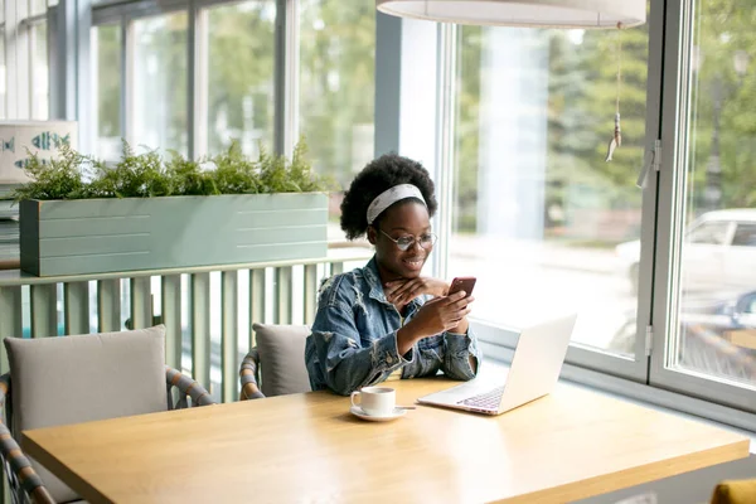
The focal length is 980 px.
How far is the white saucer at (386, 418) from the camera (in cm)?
224.0
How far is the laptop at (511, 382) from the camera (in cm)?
238.9
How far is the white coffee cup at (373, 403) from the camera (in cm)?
224.2
